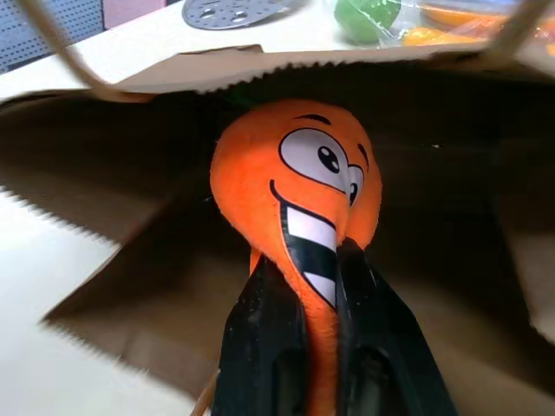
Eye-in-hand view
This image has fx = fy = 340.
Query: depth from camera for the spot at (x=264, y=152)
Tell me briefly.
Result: That's 8.3 cm.
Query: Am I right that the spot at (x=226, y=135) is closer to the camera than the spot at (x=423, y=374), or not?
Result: no
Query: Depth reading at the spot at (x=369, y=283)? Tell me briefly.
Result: 6.8 cm from the camera.
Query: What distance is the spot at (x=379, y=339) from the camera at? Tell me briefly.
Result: I'd estimate 6.0 cm.
